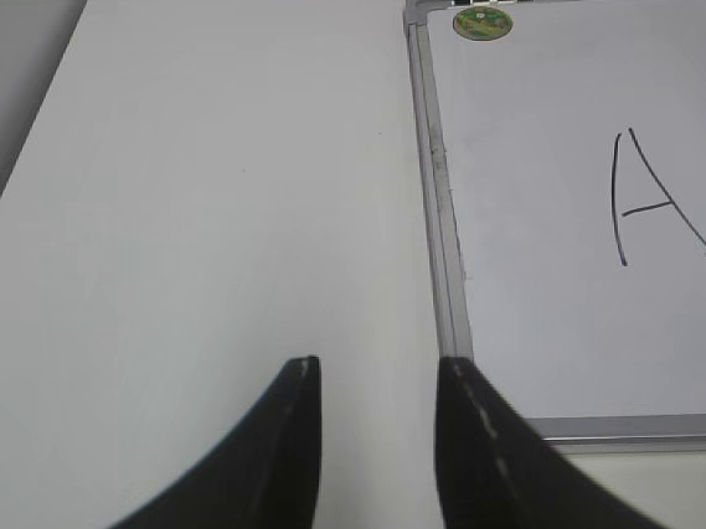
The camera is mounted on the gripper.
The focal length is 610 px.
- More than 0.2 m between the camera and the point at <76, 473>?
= yes
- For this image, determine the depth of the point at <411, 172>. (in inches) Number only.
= 18.1
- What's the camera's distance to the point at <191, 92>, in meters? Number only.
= 0.533
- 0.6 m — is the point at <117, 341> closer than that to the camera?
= yes
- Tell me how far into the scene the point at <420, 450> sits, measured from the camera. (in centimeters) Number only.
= 33.6
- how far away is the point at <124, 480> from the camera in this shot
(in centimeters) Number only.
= 33.5
